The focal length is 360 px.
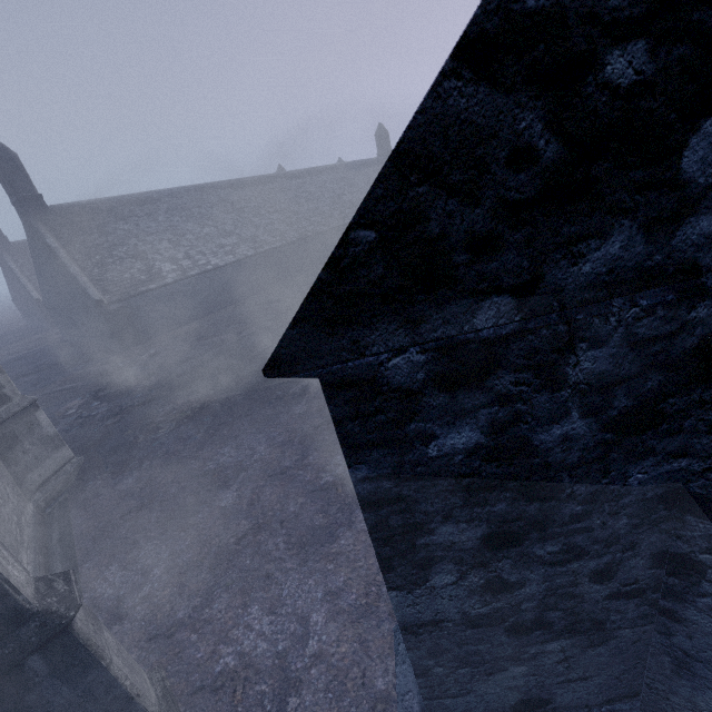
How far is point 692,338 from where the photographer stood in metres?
1.08

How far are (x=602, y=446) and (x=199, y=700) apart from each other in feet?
19.4

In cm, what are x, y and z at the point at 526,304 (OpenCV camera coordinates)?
(50, -15, 105)

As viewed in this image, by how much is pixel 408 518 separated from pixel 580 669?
1.46 meters

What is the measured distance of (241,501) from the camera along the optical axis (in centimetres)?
754

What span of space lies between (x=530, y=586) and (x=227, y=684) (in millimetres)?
5032

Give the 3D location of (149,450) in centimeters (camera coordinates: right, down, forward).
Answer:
(-599, 273, 1033)

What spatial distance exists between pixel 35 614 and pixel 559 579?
433 centimetres

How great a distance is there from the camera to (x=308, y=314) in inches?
40.2

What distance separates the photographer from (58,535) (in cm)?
783

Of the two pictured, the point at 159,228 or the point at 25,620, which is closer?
the point at 25,620

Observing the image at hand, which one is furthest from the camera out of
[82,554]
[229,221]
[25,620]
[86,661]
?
[229,221]

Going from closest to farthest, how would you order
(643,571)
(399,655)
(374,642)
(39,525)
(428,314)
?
(428,314)
(643,571)
(399,655)
(374,642)
(39,525)

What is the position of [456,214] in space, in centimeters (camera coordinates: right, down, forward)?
(26, -36, 92)

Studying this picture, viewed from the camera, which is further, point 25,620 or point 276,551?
point 276,551

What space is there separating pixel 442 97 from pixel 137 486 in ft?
34.6

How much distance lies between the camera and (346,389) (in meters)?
1.17

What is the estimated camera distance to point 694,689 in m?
1.70

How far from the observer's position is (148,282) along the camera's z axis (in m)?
22.8

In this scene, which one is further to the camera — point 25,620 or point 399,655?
point 25,620

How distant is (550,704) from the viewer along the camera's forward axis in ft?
6.59

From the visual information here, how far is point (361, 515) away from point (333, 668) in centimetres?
229

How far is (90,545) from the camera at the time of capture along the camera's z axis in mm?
7391
